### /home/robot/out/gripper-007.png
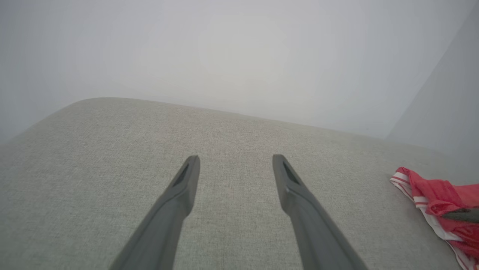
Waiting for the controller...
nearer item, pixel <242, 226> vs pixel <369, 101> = pixel <242, 226>
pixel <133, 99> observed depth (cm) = 42.8
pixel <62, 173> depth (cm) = 21.8
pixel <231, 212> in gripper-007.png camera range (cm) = 21.1
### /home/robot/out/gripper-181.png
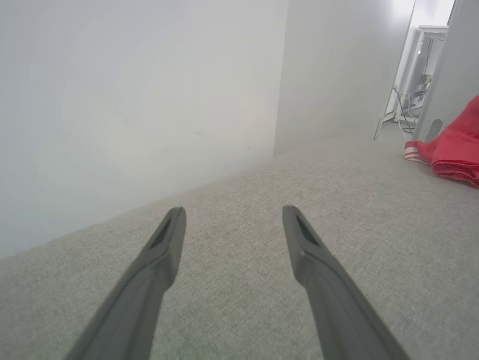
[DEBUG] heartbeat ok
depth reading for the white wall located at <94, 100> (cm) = 33.7
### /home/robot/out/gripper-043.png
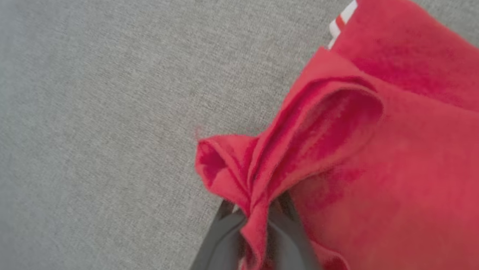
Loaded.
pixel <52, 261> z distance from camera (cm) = 17.4
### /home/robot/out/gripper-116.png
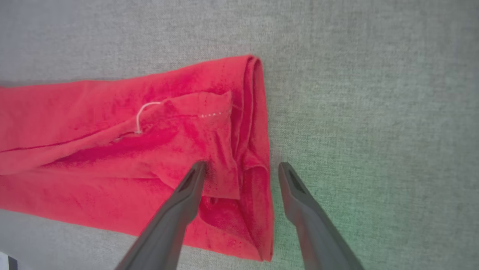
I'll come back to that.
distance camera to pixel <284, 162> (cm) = 10.8
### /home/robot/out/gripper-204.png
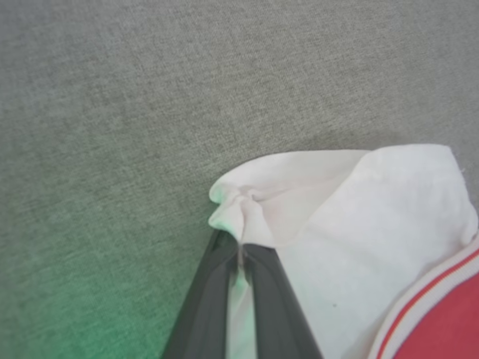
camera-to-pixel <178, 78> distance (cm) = 11.5
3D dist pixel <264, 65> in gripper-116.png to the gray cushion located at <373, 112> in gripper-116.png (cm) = 6.5
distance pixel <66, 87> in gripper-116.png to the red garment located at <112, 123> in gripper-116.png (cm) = 5.4
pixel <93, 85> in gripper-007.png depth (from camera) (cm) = 57.0
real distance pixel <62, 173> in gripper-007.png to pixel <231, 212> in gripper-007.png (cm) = 21.4
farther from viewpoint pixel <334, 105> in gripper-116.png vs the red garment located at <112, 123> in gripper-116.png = red garment located at <112, 123> in gripper-116.png
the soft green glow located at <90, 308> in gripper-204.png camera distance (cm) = 10.4
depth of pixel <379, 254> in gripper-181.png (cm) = 19.8
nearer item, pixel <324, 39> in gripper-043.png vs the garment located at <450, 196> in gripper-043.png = garment located at <450, 196> in gripper-043.png
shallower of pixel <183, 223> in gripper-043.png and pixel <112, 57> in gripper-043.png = pixel <183, 223> in gripper-043.png
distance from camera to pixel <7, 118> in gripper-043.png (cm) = 20.8
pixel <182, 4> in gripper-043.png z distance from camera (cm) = 16.6
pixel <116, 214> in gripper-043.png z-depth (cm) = 16.1
